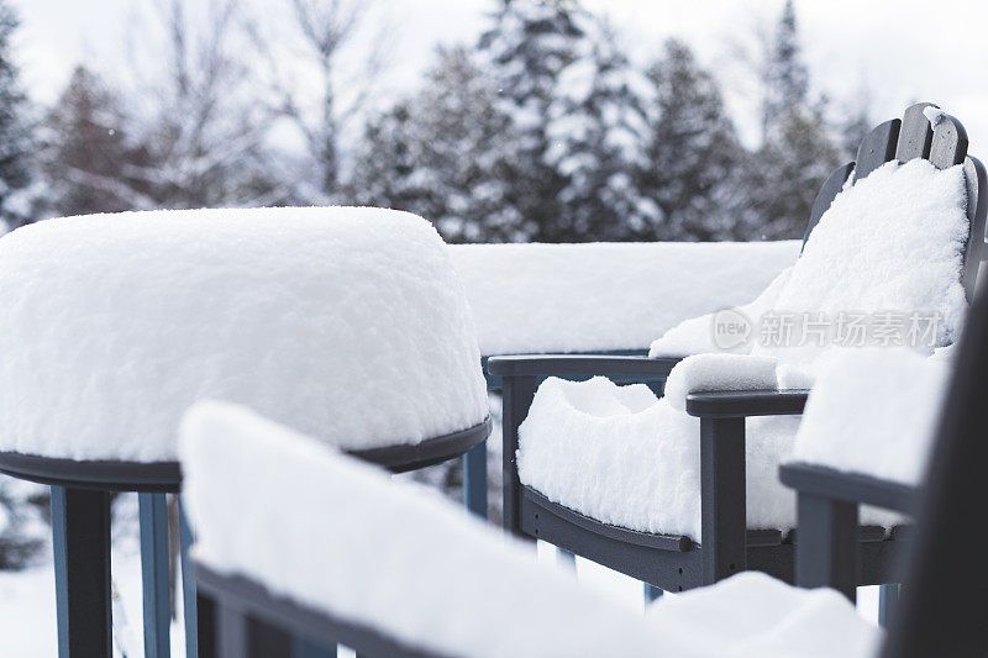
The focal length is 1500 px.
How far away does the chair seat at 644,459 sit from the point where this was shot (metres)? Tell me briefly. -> I'd say 2.49 m.
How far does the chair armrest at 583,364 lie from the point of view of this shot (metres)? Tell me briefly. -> It's about 2.89 m away.
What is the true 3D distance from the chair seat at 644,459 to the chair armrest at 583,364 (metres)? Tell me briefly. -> ~0.43 m
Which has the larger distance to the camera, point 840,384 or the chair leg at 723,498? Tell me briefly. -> The more distant is the chair leg at 723,498.
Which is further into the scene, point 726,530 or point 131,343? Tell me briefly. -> Point 726,530.
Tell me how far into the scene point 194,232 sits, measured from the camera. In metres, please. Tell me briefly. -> Roughly 2.02 m from the viewpoint.
